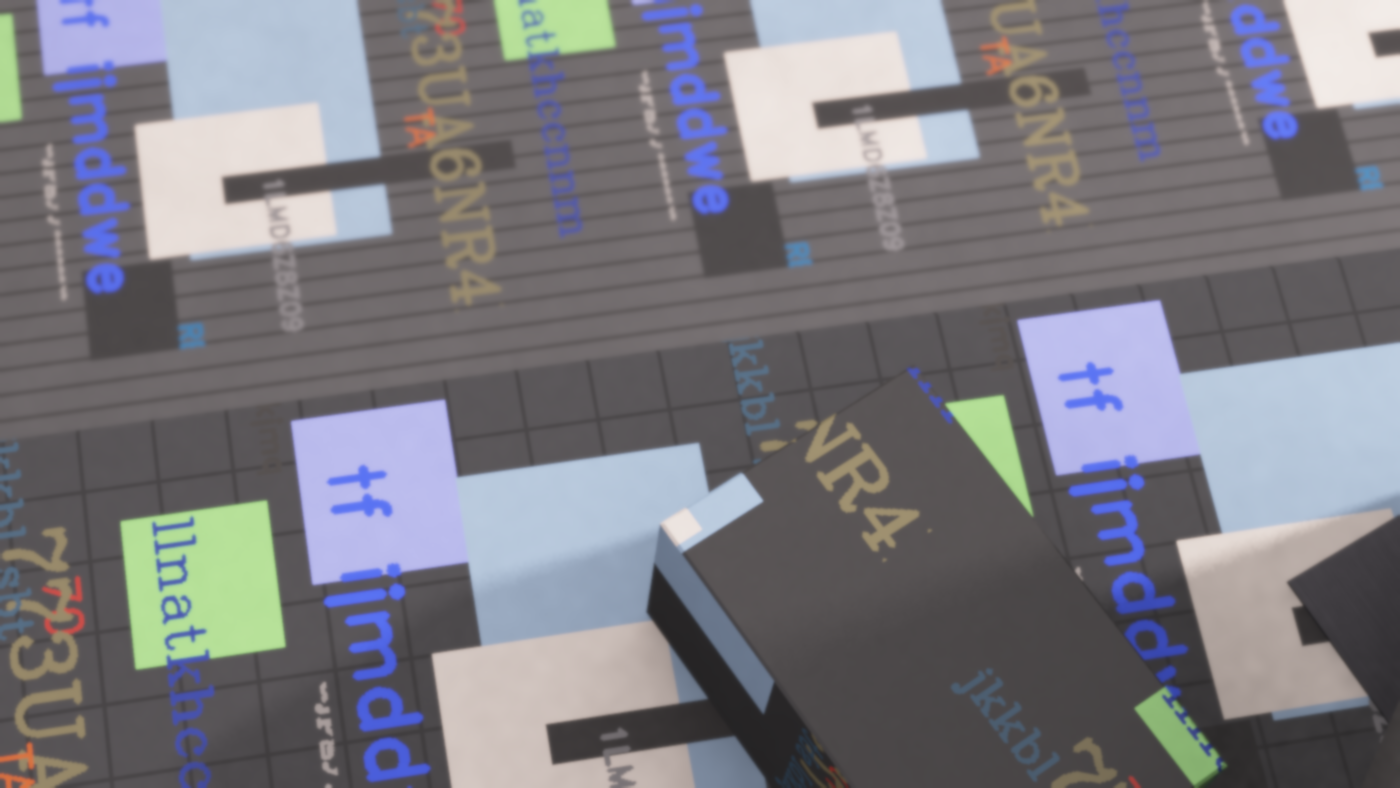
Operator: Find the distance between pixel <117, 524> and the camera. Answer in cm. Roughly is fine.
Robot: 70 cm
Operator: What's the distance from my viewpoint to pixel <849, 674> in cm? Roughly is fine.
Robot: 62 cm
Operator: Camera-to-pixel <1095, 611> range in cm? Roughly is fine.
Robot: 63 cm
Operator: Which lies at a shorter distance from the camera: pixel <723, 334> or pixel <718, 708>?
Robot: pixel <718, 708>
Operator: Let me know the depth of pixel <731, 127>. Answer in cm. Roughly is fine.
Robot: 152 cm
